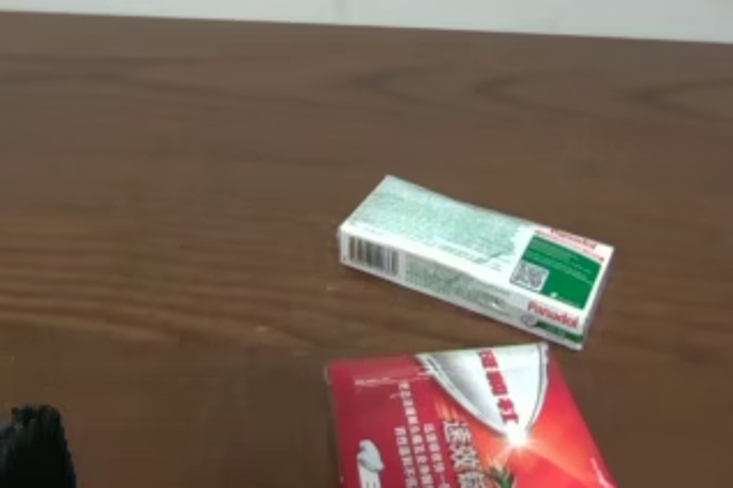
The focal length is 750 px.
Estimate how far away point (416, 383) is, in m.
0.27
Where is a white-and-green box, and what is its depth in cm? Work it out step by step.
Position in the image: (496, 263)
Endpoints: (351, 217), (598, 299)
Apparent span = sqrt((598 - 351)^2 + (299 - 217)^2) = 260 px
Real span: about 11.7 cm
Depth = focal length * real span / apparent span = 750 * 11.7 / 260 = 33.8 cm
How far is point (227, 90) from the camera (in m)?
0.52
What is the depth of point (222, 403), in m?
0.30
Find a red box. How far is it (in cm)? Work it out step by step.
Position in the image: (475, 479)
Endpoints: (342, 474), (593, 444)
Apparent span = sqrt((593 - 342)^2 + (474 - 444)^2) = 253 px
Real span: about 8.3 cm
Depth = focal length * real span / apparent span = 750 * 8.3 / 253 = 24.6 cm
